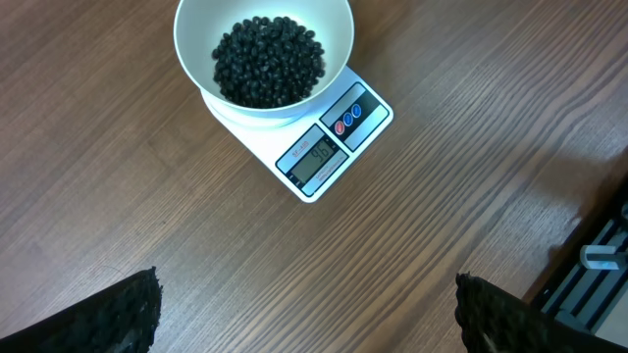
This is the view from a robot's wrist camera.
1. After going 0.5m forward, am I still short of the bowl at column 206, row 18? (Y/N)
N
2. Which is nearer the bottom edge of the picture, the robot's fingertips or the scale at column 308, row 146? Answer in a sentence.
The robot's fingertips are nearer the bottom of the picture than the scale at column 308, row 146.
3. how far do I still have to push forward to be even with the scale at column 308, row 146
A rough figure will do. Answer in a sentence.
Counting only the direction the gripper points, the scale at column 308, row 146 is ahead of the jaw tips by 11in.
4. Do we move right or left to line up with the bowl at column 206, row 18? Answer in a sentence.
With respect to the fingers, the bowl at column 206, row 18 is located on the left.
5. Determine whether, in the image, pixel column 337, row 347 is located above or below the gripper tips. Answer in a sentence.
In the image, pixel column 337, row 347 is below the gripper tips.
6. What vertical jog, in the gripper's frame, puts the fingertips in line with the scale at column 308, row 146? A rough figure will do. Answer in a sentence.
The up/down move of the end effector in its own frame that lines it up with the scale at column 308, row 146 is 2in down.
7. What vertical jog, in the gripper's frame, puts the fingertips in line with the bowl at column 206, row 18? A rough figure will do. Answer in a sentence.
The gripper's vertical error to the bowl at column 206, row 18, expressed in its own frame, is 3in up.
